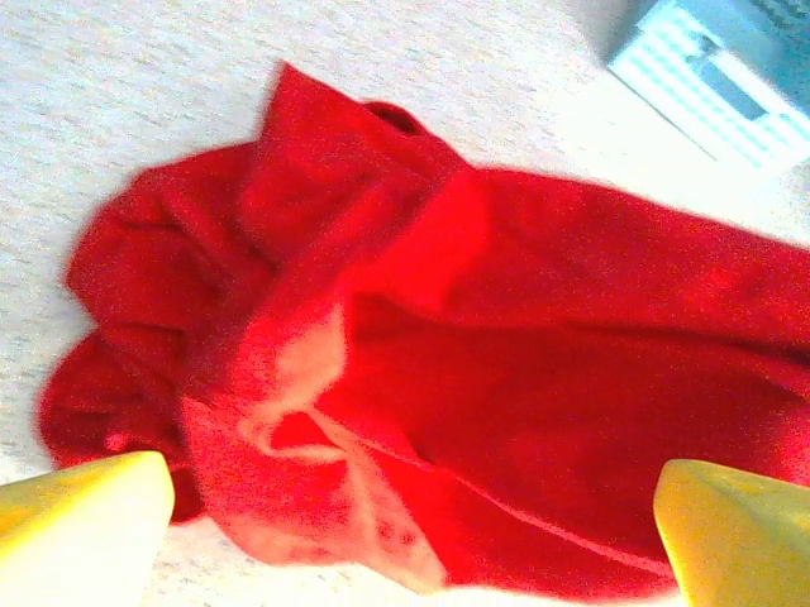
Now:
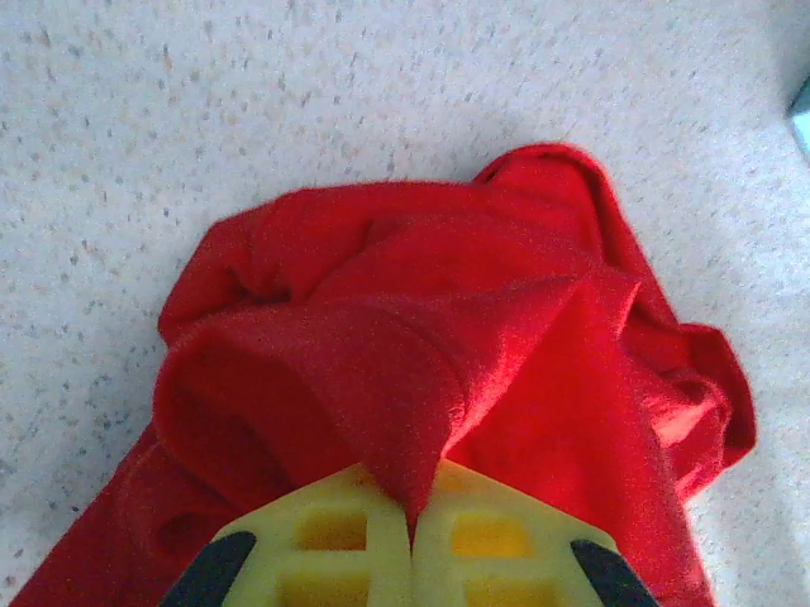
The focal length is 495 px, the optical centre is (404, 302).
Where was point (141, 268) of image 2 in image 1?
[47, 255]
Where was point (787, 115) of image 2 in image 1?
[604, 64]
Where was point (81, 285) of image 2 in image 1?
out of view
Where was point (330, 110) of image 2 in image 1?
[186, 125]
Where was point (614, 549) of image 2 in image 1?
on the gripper
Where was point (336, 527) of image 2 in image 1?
on the gripper
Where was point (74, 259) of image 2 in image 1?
out of view
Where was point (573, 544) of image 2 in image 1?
on the gripper
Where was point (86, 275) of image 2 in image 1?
out of view
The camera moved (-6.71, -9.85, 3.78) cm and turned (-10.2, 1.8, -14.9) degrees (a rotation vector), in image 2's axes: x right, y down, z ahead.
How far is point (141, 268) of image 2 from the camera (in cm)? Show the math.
In image 1: (47, 255)
Lens distortion: small
With the camera's turn undone = (47, 255) rotated by (10.2, -1.8, 14.9) degrees = (42, 61)
Disparity in y = 61 - 268 = -207 px
Pixels from centre = 61 - 302 = -241 px
Depth = (focal length * move down - pixels from centre * move ahead) / disparity = (495 * (-9.85) - (-241) * 3.78) / (-207) = (-4875.75 - (-910.98)) / (-207) = -3964.77 / (-207) = 19.2 cm
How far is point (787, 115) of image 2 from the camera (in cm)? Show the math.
In image 1: (604, 64)
Lens distortion: small
With the camera's turn undone = (604, 64) rotated by (10.2, -1.8, 14.9) degrees = (676, 16)
Disparity in x = 676 - 787 = -111 px
Pixels from centre = 676 - 404 = 272 px
Depth = (focal length * move right - pixels from centre * move ahead) / disparity = (495 * (-6.71) - 272 * 3.78) / (-111) = (-3321.45 - 1028.16) / (-111) = -4349.61 / (-111) = 39.2 cm
